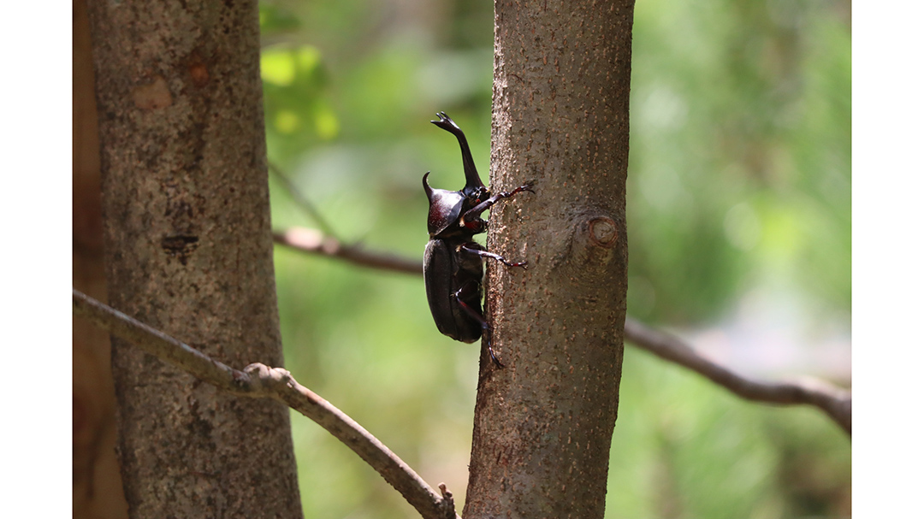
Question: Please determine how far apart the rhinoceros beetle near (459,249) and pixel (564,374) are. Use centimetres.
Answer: 6.7 cm

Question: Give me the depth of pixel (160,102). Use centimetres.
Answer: 28.6 cm

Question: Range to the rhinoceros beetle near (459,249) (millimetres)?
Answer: 292 mm

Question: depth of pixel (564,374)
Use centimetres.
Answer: 24.0 cm

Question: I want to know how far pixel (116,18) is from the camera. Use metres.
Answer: 0.288 m

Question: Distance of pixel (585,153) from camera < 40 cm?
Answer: yes

